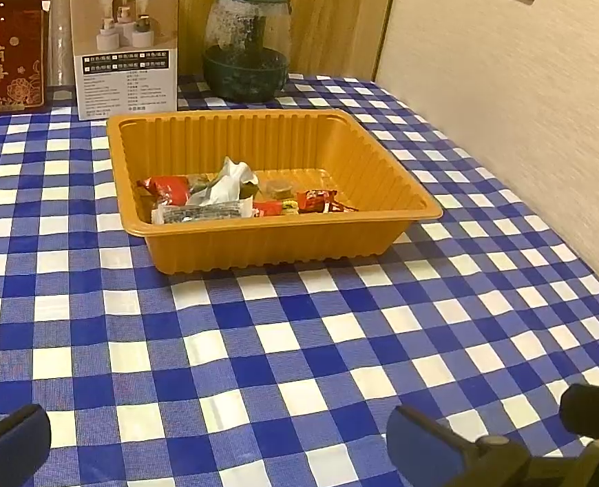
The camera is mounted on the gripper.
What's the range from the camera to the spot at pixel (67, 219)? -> 0.447 meters from the camera.
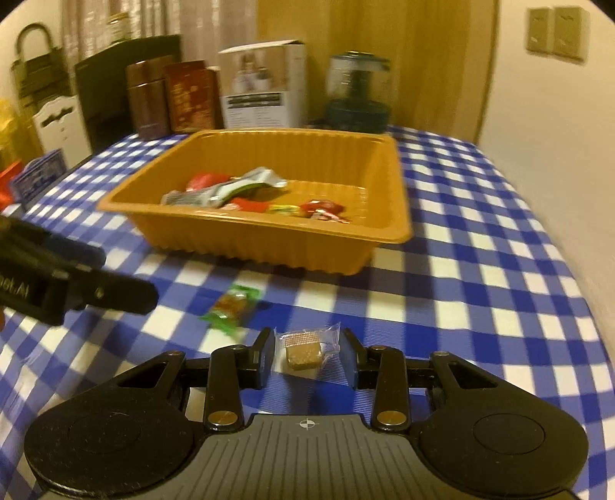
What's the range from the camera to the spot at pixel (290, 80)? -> 0.424 meters from the camera.
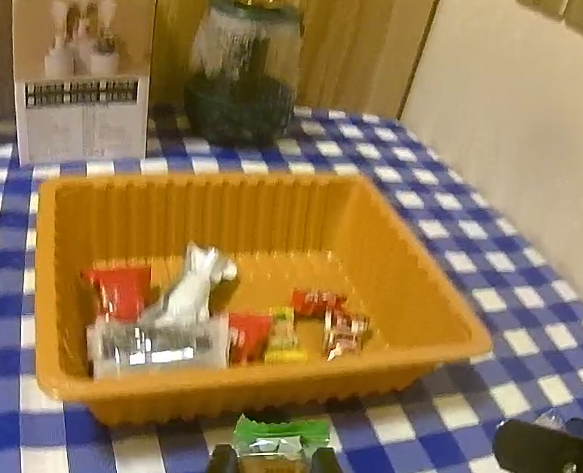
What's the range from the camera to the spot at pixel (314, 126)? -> 0.733 meters from the camera.
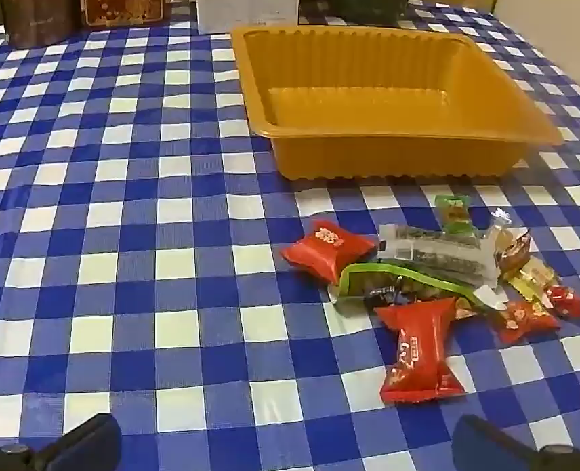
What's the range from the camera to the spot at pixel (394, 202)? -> 0.410 meters from the camera.
